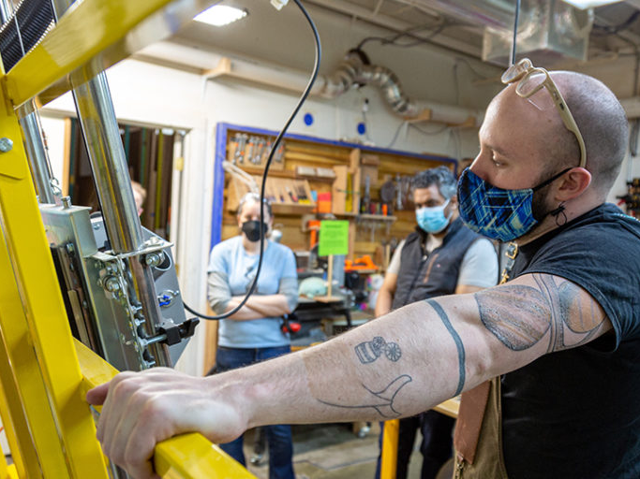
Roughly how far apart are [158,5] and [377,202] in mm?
5304

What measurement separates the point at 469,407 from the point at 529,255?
1.17 feet

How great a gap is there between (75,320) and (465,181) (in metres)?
0.85

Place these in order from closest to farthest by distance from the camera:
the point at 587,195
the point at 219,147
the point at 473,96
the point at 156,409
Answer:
1. the point at 156,409
2. the point at 587,195
3. the point at 219,147
4. the point at 473,96

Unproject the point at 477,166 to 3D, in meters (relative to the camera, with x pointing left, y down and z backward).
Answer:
(-0.35, -0.16, -1.22)

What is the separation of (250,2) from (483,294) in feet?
14.2

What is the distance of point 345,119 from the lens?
544 cm

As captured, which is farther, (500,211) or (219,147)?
(219,147)

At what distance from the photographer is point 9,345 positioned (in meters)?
0.84

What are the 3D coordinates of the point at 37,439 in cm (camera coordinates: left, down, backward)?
(41, 29, -82)

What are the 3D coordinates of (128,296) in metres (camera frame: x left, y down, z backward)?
(0.31, 0.09, -0.93)

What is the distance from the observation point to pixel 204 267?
15.1 feet

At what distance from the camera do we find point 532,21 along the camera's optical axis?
4048mm

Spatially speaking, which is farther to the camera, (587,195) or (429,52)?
(429,52)

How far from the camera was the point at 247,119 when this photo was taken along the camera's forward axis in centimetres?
478

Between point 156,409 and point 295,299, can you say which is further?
point 295,299

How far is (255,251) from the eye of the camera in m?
3.27

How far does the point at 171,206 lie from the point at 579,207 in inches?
157

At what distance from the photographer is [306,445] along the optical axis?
4324 millimetres

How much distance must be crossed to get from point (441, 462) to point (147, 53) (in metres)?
3.34

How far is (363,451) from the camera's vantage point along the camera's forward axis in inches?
166

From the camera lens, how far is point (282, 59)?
197 inches

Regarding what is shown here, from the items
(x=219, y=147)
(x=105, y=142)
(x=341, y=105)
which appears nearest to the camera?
(x=105, y=142)
